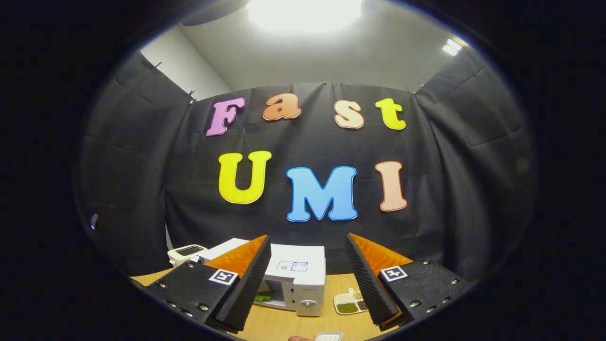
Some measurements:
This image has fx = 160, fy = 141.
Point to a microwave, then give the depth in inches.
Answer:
(296, 279), 12 in
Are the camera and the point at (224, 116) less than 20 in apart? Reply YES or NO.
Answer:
NO
